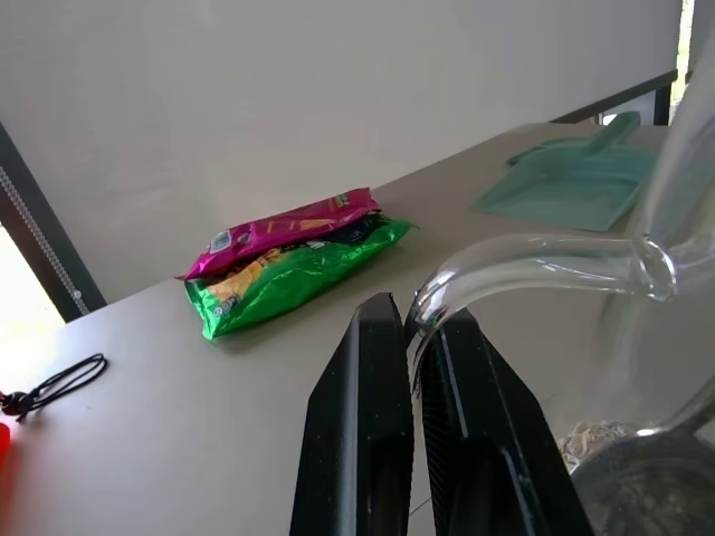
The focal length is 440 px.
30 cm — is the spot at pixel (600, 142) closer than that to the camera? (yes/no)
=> no
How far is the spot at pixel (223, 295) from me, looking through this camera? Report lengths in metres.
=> 0.366 m
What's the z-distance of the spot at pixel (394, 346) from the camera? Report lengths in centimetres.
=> 7.0 cm
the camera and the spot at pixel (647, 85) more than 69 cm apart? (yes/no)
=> yes
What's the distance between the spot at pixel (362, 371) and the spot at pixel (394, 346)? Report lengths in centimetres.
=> 0.7 cm
